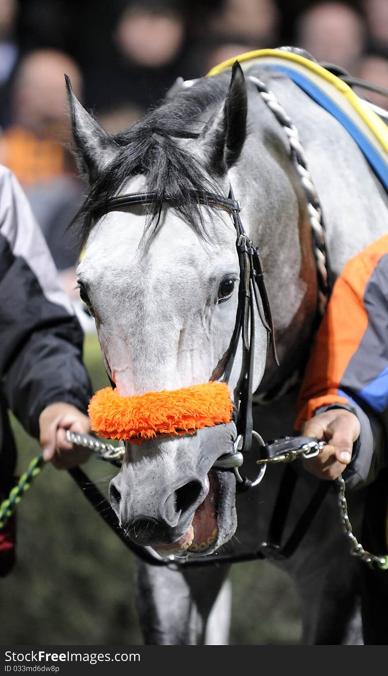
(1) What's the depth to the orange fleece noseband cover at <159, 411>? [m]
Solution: 1.742 m
